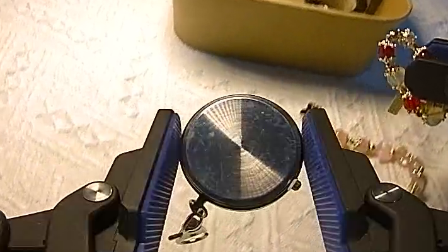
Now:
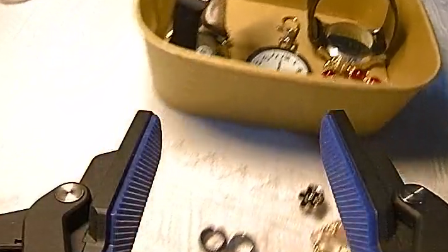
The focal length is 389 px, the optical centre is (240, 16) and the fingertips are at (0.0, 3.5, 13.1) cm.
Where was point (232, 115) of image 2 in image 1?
[241, 51]
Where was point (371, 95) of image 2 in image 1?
[358, 25]
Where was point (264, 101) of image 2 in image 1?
[270, 36]
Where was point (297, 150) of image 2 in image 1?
[296, 81]
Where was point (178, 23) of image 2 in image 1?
out of view
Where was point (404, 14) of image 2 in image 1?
out of view
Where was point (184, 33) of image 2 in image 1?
out of view
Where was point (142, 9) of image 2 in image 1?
out of view
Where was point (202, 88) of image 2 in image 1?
[219, 22]
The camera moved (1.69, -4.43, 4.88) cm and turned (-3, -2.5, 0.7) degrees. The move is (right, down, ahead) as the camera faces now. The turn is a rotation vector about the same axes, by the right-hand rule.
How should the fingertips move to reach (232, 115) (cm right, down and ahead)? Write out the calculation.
Same point in image 1: (241, 51)
Lens distortion: small
With the camera's turn undone = (241, 51) rotated by (3, 2.5, -0.7) degrees = (258, 30)
Shift in y = 30 - 115 = -85 px
Pixels from centre = 30 - 16 = 14 px
Depth = (focal length * move down - pixels from centre * move ahead) / shift = (389 * (-4.43) - 14 * 4.88) / (-85) = (-1723.27 - 68.32) / (-85) = -1791.59 / (-85) = 21.1 cm
Right of the camera = (x - centre x) * depth / focal length = (232 - 240) * 21.1 / 389 = -0.4 cm
Down from the camera = (y - centre y) * depth / focal length = (115 - 16) * 21.1 / 389 = 5.4 cm
Offset = (right, down, depth) - fingertips = (-0.4, 5.4, 21.1) - (0.0, 3.5, 13.1) = (-0.4, 1.9, 8.0) cm
Would closing now pinch that exact spot? no
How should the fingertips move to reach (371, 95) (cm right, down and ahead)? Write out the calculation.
Same point in image 1: (358, 25)
Lens distortion: small
With the camera's turn undone = (358, 25) rotated by (3, 2.5, -0.7) degrees = (377, 3)
Shift in y = 3 - 95 = -92 px
Pixels from centre = 3 - 16 = -13 px
Depth = (focal length * move down - pixels from centre * move ahead) / shift = (389 * (-4.43) - (-13) * 4.88) / (-92) = (-1723.27 - (-63.44)) / (-92) = -1659.83 / (-92) = 18.0 cm
Right of the camera ~ 6.4 cm
Down from the camera ~ 3.9 cm
Offset = (right, down, depth) - fingertips = (6.4, 3.9, 18.0) - (0.0, 3.5, 13.1) = (6.4, 0.4, 4.9) cm
Would closing now pinch that exact spot? no
